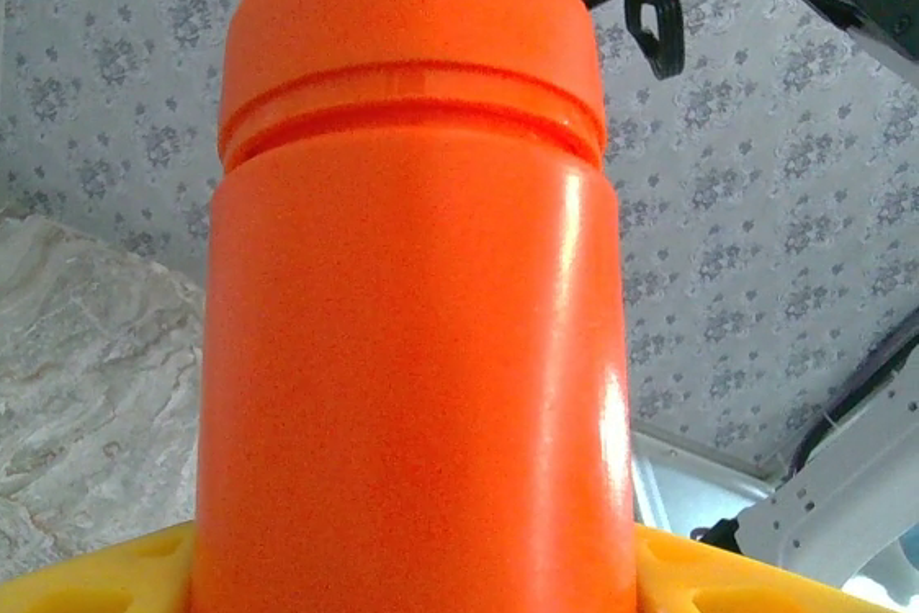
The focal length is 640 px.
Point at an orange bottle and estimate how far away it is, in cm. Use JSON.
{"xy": [416, 512], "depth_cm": 5.7}
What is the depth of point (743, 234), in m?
0.67
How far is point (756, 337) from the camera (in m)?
0.73
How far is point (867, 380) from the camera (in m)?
0.76
